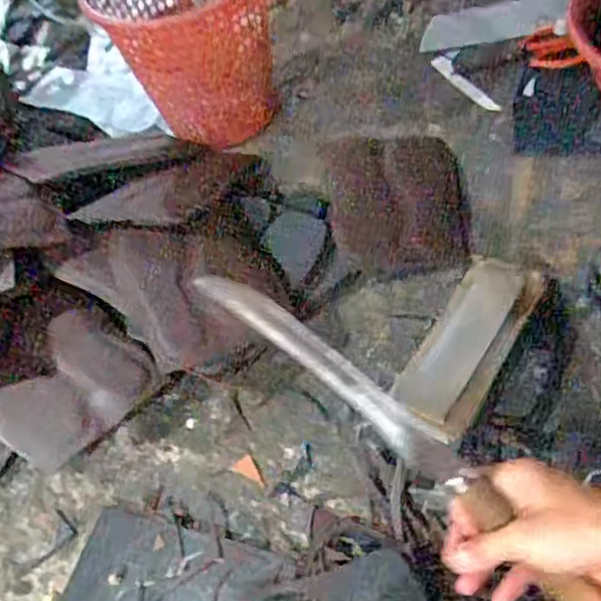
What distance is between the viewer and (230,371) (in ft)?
2.56

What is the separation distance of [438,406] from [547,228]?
306 mm

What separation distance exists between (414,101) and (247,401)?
0.52 metres

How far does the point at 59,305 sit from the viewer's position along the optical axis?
33.22 inches

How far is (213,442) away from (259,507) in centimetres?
9.7

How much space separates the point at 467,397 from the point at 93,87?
904 millimetres

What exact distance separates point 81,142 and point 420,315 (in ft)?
1.97

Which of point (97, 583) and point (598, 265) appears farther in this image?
point (598, 265)

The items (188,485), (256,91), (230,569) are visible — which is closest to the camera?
(230,569)

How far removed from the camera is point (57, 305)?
843mm

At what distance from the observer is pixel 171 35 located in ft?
3.02

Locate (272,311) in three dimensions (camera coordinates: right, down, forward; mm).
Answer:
(-18, 8, 450)

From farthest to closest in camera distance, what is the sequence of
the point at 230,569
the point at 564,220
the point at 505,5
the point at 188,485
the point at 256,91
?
the point at 505,5 → the point at 256,91 → the point at 564,220 → the point at 188,485 → the point at 230,569

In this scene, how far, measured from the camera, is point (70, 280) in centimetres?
84.9

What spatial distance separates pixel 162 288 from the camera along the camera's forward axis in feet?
2.68

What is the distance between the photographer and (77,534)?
0.73 meters

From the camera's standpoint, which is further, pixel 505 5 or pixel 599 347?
pixel 505 5

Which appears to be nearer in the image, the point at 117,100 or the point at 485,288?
the point at 485,288

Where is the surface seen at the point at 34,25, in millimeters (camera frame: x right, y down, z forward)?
(-534, -551, 1449)

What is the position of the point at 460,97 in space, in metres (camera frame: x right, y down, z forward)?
(0.236, -0.298, 1.011)

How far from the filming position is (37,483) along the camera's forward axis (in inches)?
30.43

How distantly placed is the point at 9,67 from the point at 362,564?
1.18 metres

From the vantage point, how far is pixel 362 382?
440mm
